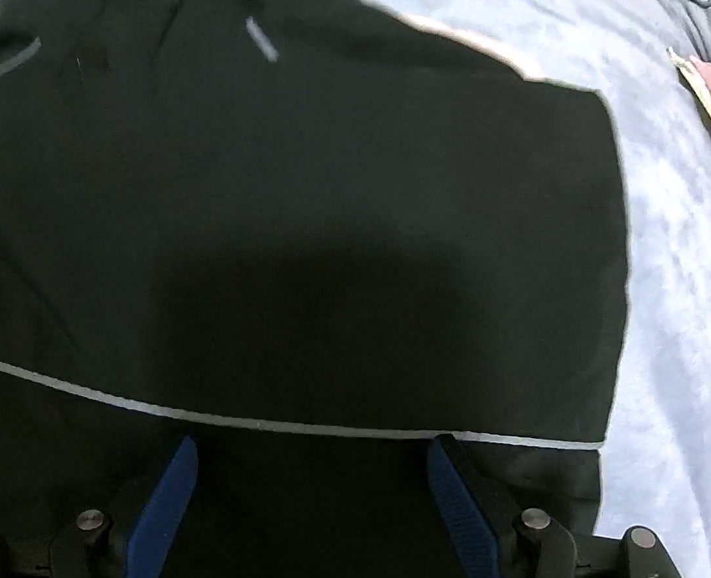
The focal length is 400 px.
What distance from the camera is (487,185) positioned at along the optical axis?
0.144 meters

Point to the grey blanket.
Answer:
[673, 292]

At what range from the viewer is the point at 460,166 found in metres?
0.144

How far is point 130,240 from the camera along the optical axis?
125mm

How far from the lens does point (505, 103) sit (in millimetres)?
151

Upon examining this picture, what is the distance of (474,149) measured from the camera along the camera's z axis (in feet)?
0.478

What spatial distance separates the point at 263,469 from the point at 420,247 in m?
0.093

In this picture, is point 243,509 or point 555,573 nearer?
point 555,573

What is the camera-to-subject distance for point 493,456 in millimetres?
132

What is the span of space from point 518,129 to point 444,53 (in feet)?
0.147

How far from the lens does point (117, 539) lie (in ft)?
0.195

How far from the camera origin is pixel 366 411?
0.130 metres

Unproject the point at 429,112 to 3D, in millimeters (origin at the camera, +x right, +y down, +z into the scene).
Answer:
(30, -69, 145)

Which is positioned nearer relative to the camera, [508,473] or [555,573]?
[555,573]

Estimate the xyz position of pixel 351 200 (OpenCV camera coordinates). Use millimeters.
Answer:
(-1, -30, 136)

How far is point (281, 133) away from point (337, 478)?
12.3cm

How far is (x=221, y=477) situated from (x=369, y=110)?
143mm
